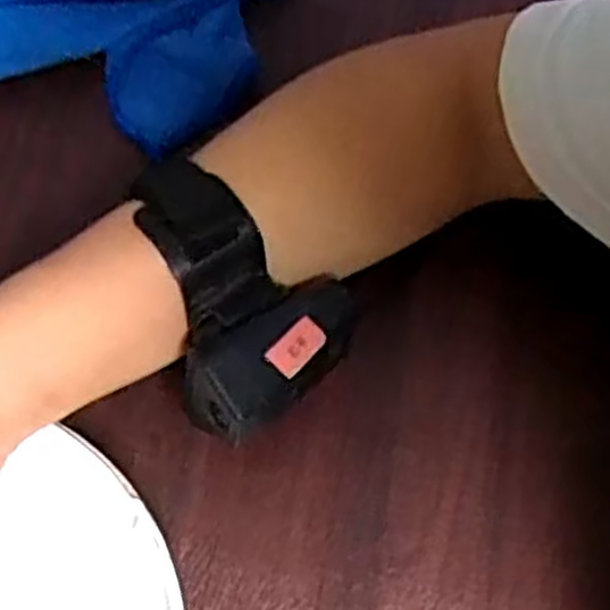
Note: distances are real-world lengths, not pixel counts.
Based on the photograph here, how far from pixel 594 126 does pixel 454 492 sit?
0.489ft

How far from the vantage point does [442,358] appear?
1.235ft

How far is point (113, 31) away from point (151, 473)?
212mm

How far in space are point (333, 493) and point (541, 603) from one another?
88 millimetres

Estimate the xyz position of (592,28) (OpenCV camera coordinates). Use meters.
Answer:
(0.098, -0.094, 0.314)

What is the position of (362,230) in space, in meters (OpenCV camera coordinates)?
(0.023, -0.029, 0.353)

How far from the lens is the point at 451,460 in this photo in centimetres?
36.2

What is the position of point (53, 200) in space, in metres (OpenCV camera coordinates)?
(-0.116, -0.048, 0.423)

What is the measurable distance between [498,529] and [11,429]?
18.6 cm

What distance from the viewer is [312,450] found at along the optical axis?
35.9cm

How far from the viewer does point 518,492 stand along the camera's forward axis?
0.36 m

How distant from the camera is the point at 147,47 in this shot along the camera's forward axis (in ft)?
1.44

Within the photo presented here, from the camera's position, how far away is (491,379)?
1.229ft

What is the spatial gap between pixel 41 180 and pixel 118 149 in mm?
39

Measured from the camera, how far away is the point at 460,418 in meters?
0.37

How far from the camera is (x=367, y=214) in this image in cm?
34.9

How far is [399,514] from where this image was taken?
35.1cm
